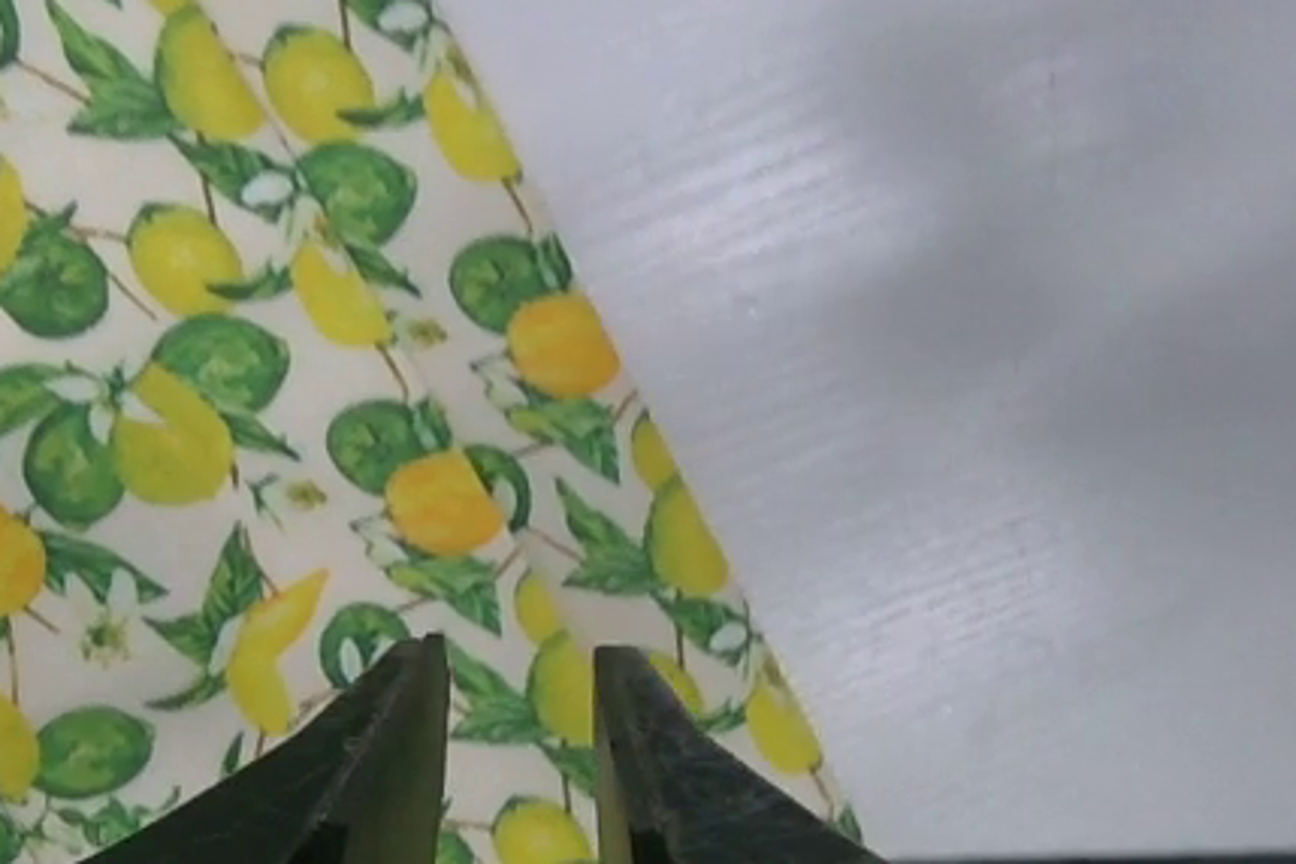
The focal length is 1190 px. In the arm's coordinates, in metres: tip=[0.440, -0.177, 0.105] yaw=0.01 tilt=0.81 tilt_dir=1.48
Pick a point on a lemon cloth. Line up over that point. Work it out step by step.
Lemon cloth: at (101, 351)
Going straight down, the gripper lands at: (485, 584)
Offset right in the image ≈ -0.071 m
Offset up in the image ≈ 0.045 m
Image right, in the arm's axes = (cos(yaw), sin(yaw)) = (cos(0.01), sin(0.01)) = (1.000, 0.010)
Image up, in the arm's axes = (-sin(yaw), cos(yaw)) = (-0.010, 1.000)
Move = offset right * image right + offset up * image up = -0.071 * (1.000, 0.010) + 0.045 * (-0.010, 1.000) = (-0.071, 0.044) m
New position = tip + move = (0.440, -0.177) + (-0.071, 0.044) = (0.369, -0.133) m
Distance to move = sqrt((-0.071)^2 + 0.044^2) = 0.084 m
Lined up to begin with (within 0.02 m)? 0.084 >= 0.02, so no
